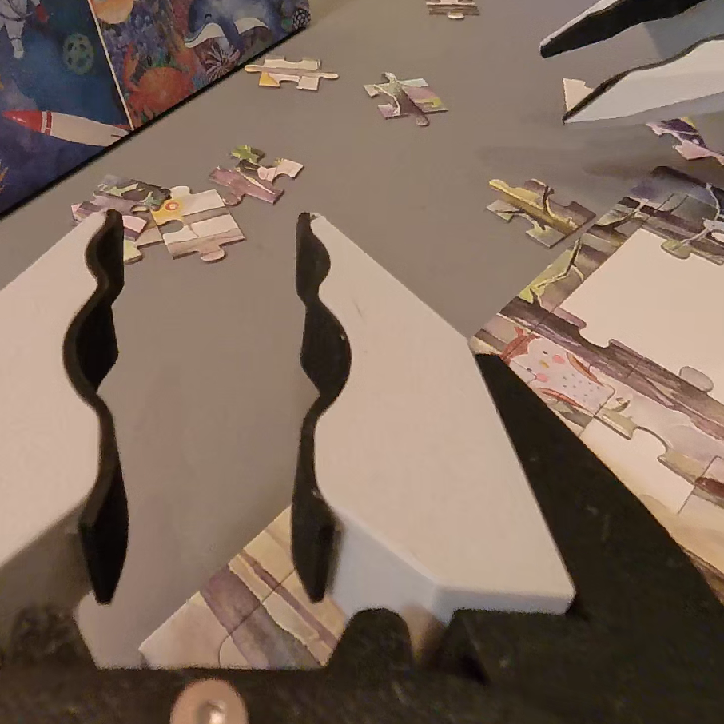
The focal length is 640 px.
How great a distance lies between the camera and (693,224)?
301 mm

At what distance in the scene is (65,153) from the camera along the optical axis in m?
0.253

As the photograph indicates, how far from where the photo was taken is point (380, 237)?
26.7 cm

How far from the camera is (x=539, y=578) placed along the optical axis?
0.073m

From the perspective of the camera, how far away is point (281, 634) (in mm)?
173

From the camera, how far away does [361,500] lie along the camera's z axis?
0.076m

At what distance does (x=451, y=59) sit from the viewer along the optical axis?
0.364 m

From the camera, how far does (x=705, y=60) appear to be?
0.823 ft

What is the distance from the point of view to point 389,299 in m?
0.108
